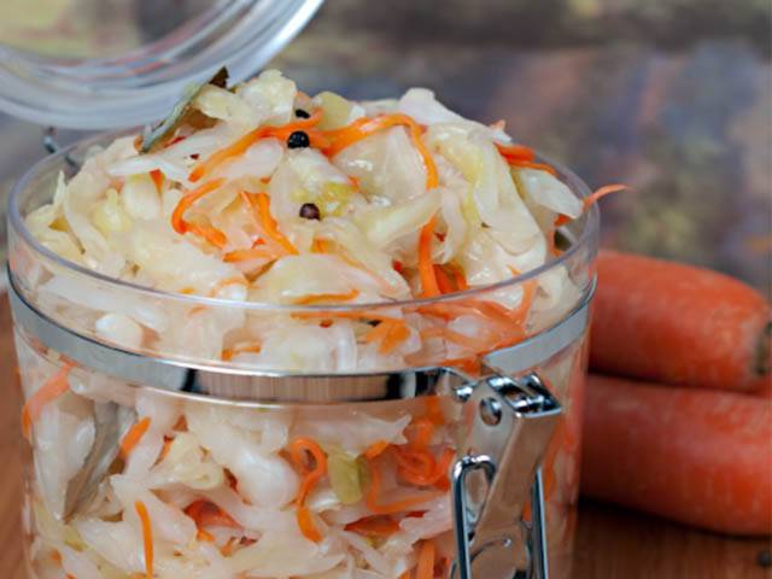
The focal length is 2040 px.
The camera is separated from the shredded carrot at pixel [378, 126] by thirty-five centimetres.
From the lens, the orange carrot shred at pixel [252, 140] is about thirty-four centimetres away.
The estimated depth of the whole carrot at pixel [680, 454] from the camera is forty-five centimetres.
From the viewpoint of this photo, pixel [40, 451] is thirty-five centimetres away.
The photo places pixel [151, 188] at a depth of thirty-five centimetres.
